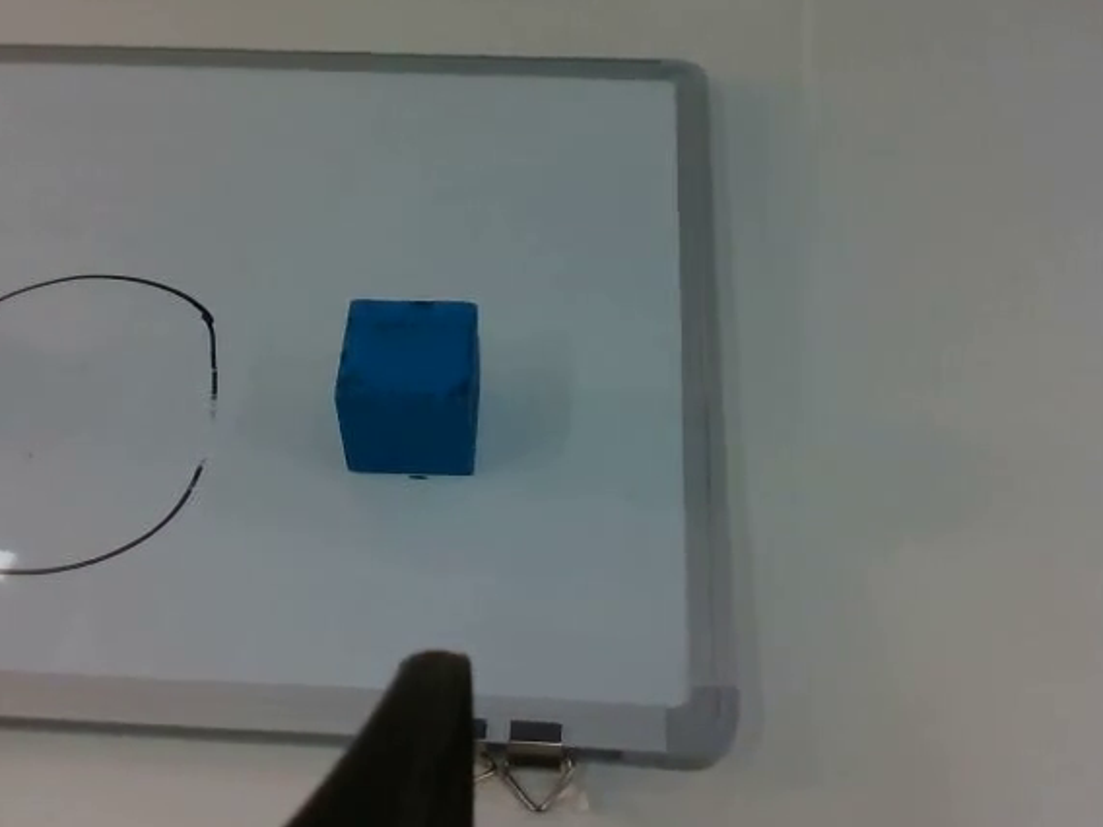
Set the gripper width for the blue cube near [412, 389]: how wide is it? Around 5.2 centimetres, I'd say.
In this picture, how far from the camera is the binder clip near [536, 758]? The binder clip near [536, 758] sits about 39.8 centimetres away.
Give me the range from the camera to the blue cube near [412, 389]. It's about 42.6 centimetres away.
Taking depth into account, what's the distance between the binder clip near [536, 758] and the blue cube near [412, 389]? Around 13.5 centimetres.
